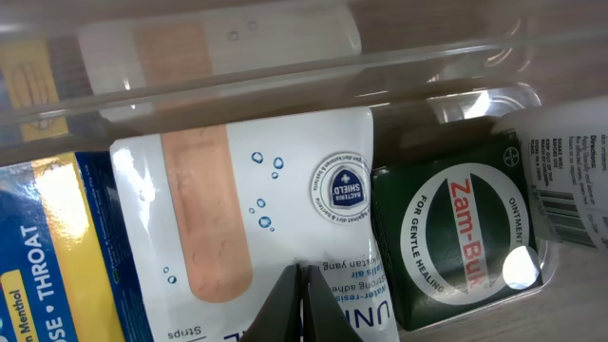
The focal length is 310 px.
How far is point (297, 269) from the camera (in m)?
0.090
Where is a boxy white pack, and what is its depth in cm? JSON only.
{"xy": [243, 193], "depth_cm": 9.1}
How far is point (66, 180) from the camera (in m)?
0.091
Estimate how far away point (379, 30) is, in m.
0.137
